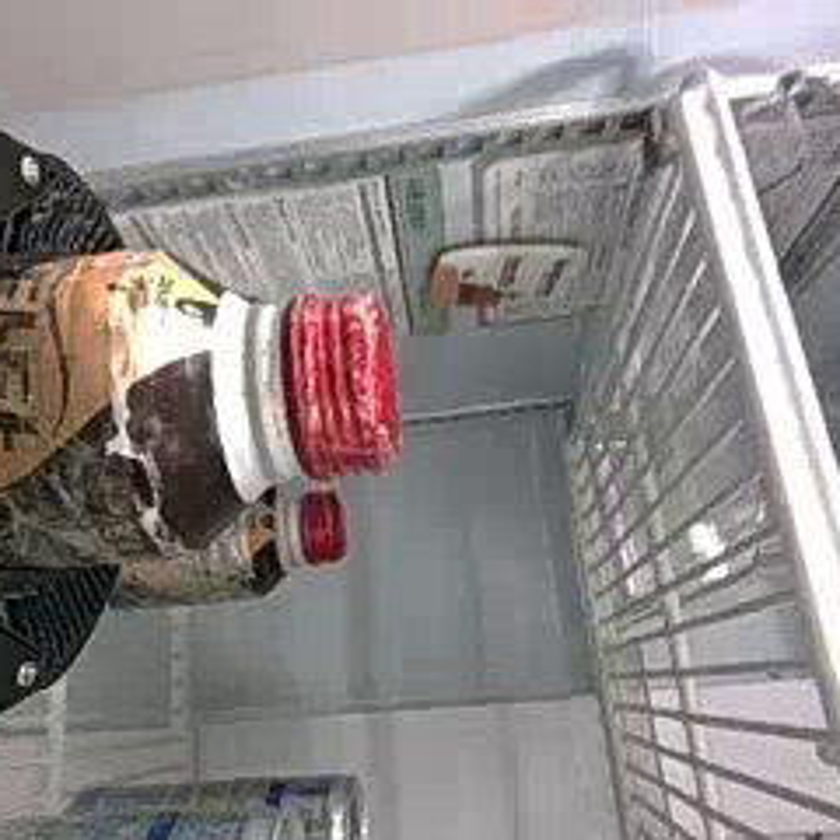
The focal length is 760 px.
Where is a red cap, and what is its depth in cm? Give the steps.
Position in the image: (337, 358)
Endpoints: (331, 296), (349, 470)
Size in the image = √((349 − 331)² + (470 − 296)²) = 175 px
True size ≈ 3.0 cm
Distance = focal length × true size / size in the image = 760 × 3.0 / 175 = 13.0 cm
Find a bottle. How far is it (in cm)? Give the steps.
Position in the image: (43, 418)
Endpoints: (47, 263), (78, 566)
Size in the image = √((78 − 47)² + (566 − 263)²) = 305 px
True size ≈ 5.7 cm
Distance = focal length × true size / size in the image = 760 × 5.7 / 305 = 14.2 cm
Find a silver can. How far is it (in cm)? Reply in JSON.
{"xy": [320, 796], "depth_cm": 33.2}
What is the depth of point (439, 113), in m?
0.260
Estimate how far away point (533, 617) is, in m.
0.512
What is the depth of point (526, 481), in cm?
54.2
